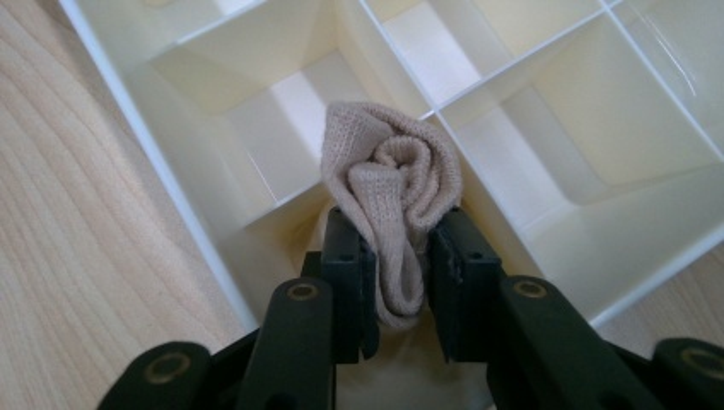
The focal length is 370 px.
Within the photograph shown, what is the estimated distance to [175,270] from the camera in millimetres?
147

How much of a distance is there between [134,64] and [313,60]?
75 mm

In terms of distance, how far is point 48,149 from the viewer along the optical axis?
0.502 feet

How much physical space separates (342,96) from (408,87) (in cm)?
4.7

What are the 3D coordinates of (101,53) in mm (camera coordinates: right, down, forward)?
(-56, -32, 79)

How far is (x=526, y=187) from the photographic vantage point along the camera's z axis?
15.4 cm

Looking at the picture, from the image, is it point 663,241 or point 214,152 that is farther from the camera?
point 214,152

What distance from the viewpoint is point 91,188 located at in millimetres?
151

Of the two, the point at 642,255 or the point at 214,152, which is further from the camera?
the point at 214,152

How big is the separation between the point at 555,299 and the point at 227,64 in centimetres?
12.5

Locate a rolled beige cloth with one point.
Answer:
(393,171)

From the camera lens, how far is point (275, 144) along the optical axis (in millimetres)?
154

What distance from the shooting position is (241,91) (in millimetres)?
149

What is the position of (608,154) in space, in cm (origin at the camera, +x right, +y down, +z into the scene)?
(9.7, -2.0, 14.5)

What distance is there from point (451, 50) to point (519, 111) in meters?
0.040

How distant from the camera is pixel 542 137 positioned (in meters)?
0.157

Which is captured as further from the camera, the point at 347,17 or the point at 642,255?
the point at 347,17

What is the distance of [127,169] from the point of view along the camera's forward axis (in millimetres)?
153

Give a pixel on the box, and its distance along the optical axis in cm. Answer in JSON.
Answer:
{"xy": [598, 110], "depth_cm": 13.7}
